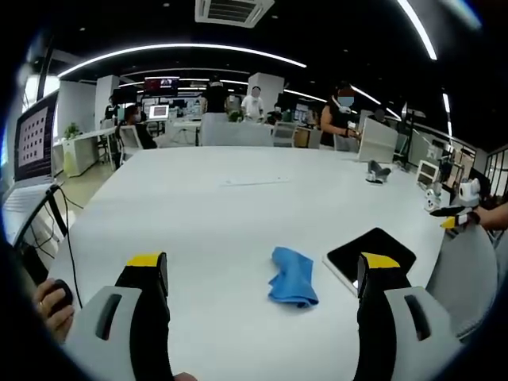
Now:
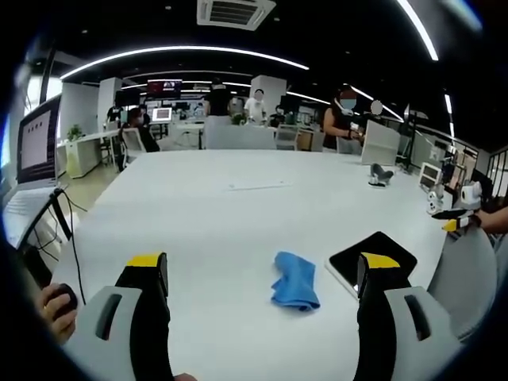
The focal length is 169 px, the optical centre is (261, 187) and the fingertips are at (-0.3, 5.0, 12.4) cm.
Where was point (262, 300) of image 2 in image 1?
[259, 297]
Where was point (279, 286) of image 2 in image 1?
[277, 282]
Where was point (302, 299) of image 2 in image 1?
[300, 295]
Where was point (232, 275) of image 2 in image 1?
[229, 271]
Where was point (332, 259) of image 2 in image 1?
[330, 254]
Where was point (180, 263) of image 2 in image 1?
[178, 260]
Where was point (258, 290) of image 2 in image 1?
[256, 287]
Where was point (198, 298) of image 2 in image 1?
[195, 296]
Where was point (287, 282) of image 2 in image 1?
[284, 278]
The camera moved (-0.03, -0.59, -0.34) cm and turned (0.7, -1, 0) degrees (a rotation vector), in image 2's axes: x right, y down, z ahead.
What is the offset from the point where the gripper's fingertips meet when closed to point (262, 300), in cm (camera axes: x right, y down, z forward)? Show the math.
In image 1: (259, 297)
Lens distortion: too large to triangulate
Depth ≈ 21.9 cm
Right of the camera ≈ 0.2 cm
Down from the camera ≈ 17.6 cm
Offset = (right, down, depth) - fingertips = (0.2, 17.6, 21.9) - (-0.3, 5.0, 12.4) = (0.5, 12.6, 9.5) cm
Between the fingers? no
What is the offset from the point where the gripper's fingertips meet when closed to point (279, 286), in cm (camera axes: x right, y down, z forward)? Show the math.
In image 1: (277, 282)
Lens distortion: too large to triangulate
Depth ≈ 23.8 cm
Right of the camera ≈ 3.0 cm
Down from the camera ≈ 16.2 cm
Offset = (right, down, depth) - fingertips = (3.0, 16.2, 23.8) - (-0.3, 5.0, 12.4) = (3.3, 11.2, 11.4) cm
Between the fingers? no
